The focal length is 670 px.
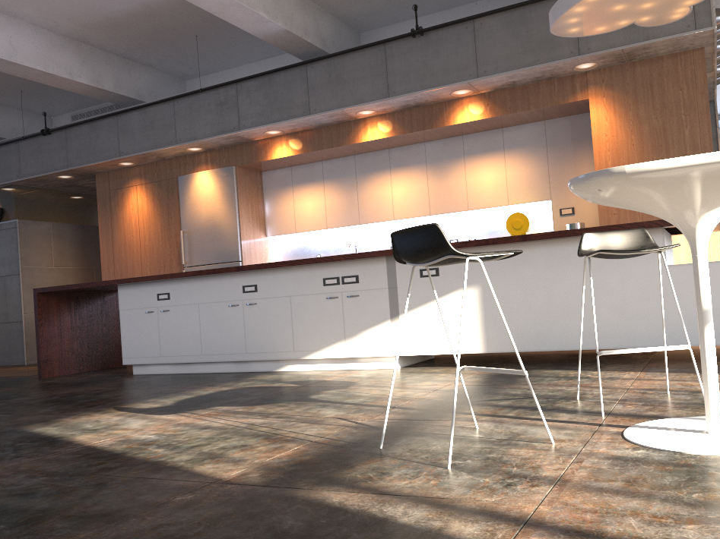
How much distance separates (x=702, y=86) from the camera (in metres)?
6.23

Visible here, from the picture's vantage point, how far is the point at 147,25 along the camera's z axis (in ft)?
26.3

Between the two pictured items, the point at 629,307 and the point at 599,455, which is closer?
the point at 599,455

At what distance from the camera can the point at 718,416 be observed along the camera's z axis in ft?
7.66

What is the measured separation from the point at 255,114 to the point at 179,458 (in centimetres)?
601

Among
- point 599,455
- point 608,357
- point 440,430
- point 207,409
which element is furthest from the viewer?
point 608,357

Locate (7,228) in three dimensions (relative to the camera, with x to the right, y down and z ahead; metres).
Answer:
(-5.24, -0.61, 10.24)

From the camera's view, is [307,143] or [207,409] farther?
[307,143]

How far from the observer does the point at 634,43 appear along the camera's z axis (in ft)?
19.9

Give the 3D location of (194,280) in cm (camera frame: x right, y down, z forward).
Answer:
(-156, 10, 640)

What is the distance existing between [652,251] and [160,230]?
770 centimetres

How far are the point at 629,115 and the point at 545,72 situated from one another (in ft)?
3.05

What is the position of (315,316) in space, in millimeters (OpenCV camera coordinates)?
(-375, 400, 5763)

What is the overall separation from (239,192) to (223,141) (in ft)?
2.22

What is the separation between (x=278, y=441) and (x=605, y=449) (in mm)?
1341

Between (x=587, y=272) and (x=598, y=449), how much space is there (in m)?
2.61

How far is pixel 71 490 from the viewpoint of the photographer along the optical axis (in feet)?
7.63

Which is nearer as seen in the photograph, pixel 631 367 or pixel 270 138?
pixel 631 367

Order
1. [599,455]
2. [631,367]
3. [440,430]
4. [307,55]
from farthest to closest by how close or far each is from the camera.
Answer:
[307,55]
[631,367]
[440,430]
[599,455]

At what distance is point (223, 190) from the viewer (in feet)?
29.1

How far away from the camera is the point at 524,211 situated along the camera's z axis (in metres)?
7.82

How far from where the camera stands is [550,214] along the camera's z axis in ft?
25.2

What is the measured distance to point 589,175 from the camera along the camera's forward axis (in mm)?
2226
